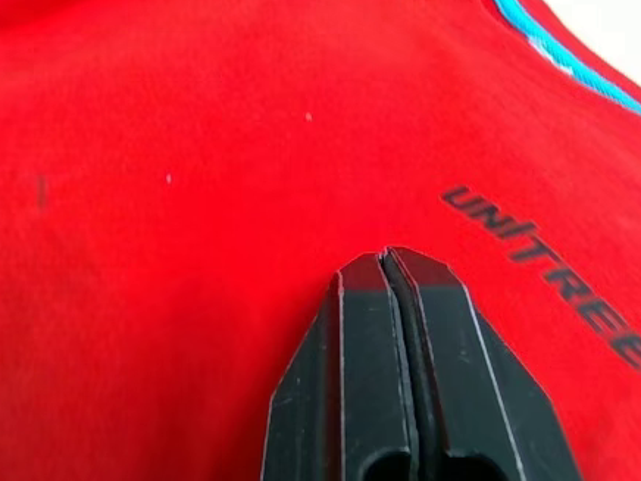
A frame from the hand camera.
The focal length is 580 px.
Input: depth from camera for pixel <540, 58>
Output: Roughly 165 millimetres.
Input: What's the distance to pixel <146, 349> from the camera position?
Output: That's 83 millimetres.
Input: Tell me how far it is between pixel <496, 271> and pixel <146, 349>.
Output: 62 millimetres or so.
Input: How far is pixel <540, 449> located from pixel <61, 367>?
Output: They're about 61 millimetres apart.
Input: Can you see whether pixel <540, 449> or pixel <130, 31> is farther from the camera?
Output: Pixel <130, 31>, it's more distant.
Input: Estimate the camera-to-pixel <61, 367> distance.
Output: Around 79 millimetres.
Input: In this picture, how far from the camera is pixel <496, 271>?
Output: Around 105 millimetres.
